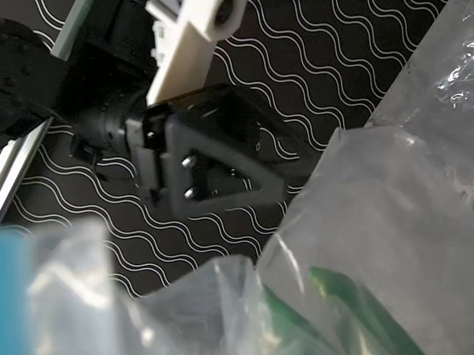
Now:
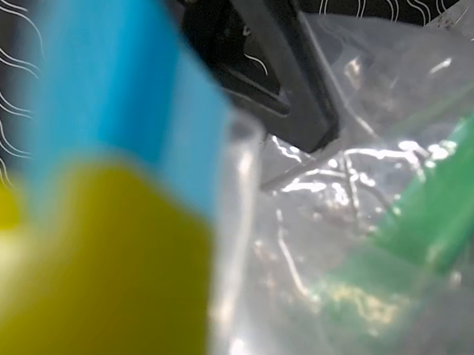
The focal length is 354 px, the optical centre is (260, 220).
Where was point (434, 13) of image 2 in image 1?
[406, 55]
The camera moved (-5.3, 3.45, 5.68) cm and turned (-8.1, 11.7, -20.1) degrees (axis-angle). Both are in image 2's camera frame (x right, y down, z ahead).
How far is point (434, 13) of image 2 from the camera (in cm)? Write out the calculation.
Match in image 1: (406, 55)
Lens distortion: small, but non-square pixels can throw off triangulation
Depth ~ 53.2 cm
